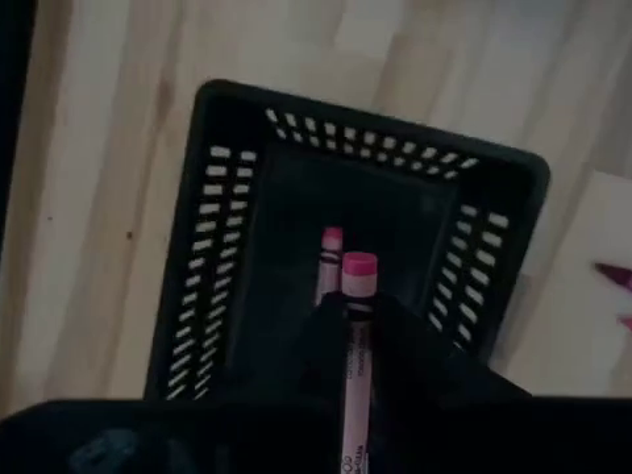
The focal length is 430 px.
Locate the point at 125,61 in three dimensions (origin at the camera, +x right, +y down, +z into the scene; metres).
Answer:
(-0.084, -0.078, 0.190)

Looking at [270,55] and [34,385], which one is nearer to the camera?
[270,55]

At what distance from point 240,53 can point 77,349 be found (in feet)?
0.542

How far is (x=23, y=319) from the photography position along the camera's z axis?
0.711ft

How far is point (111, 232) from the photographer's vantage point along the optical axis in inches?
8.02

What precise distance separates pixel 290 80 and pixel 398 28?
4.9 centimetres

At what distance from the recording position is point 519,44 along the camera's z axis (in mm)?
170

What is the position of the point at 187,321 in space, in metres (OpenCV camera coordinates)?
(-0.049, 0.032, 0.162)

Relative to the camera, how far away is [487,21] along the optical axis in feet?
0.559

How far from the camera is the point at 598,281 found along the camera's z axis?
18.1 cm

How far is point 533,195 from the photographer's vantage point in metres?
0.127

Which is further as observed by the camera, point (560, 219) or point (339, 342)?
point (560, 219)

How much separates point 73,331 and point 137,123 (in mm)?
109

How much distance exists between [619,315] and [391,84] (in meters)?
0.141

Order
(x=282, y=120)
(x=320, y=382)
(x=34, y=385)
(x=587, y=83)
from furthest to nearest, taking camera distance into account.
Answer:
(x=34, y=385), (x=587, y=83), (x=282, y=120), (x=320, y=382)

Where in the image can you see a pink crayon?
[357,345]

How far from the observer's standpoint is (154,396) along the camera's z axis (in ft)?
0.506

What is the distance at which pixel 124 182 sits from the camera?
19.9 centimetres
